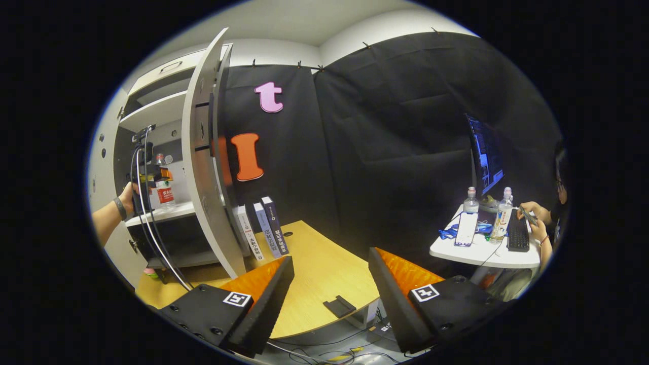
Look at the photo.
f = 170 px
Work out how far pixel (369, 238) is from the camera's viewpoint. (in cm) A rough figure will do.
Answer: Roughly 106 centimeters
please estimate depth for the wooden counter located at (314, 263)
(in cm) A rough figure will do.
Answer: Roughly 57 centimeters
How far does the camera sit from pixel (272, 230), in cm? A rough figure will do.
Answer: Roughly 62 centimeters
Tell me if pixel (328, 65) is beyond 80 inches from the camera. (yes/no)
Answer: No
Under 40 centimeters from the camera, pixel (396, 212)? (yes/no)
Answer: No
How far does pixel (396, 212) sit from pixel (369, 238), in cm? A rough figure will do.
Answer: Roughly 31 centimeters
